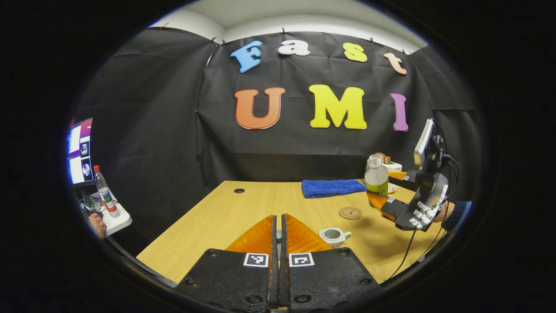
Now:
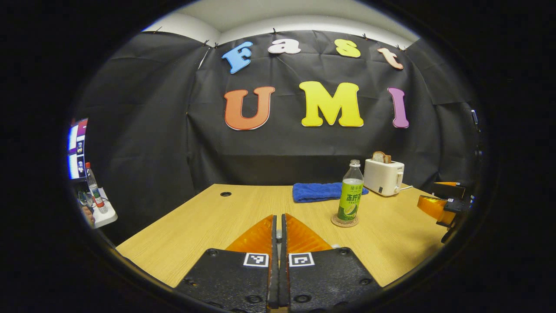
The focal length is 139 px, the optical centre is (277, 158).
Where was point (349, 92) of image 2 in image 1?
[355, 96]
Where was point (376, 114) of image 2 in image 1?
[379, 118]
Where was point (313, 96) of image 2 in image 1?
[322, 99]
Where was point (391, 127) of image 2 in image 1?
[392, 130]
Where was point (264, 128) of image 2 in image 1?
[275, 128]
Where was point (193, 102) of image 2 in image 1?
[202, 100]
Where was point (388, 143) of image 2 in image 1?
[389, 145]
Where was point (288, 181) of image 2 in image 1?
[297, 178]
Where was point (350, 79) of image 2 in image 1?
[357, 83]
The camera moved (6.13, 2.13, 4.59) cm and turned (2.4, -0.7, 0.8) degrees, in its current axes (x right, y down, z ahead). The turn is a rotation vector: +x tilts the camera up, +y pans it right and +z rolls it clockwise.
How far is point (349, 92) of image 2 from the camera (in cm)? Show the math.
Match in image 1: (355, 96)
Lens distortion: too large to triangulate
Depth by eye ≈ 60.9 cm
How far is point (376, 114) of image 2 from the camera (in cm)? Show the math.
Match in image 1: (379, 118)
Lens distortion: too large to triangulate
Depth by eye ≈ 58.8 cm
